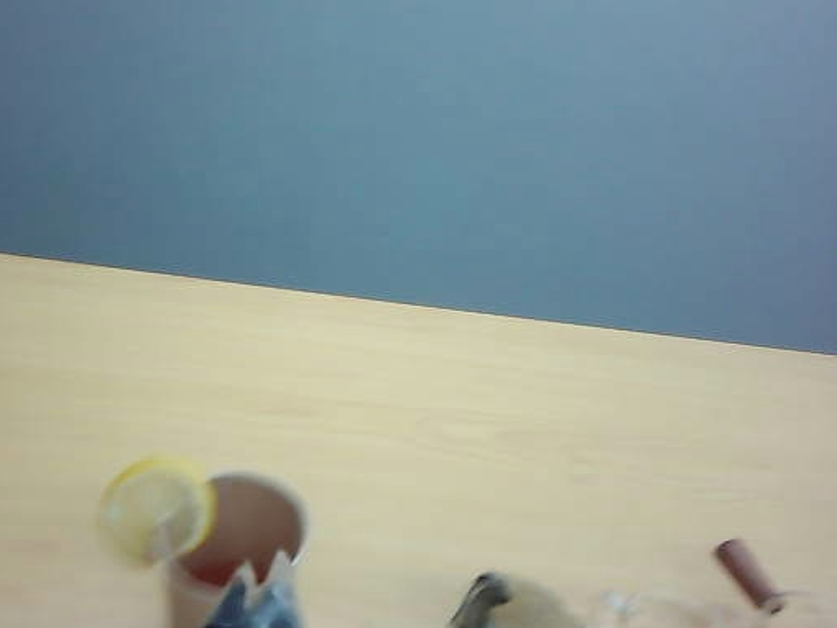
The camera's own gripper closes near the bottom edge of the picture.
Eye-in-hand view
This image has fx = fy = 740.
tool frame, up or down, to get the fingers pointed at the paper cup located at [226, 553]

Down

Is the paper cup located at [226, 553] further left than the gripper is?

Yes

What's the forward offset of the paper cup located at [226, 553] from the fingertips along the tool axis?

Approximately 22.6 centimeters

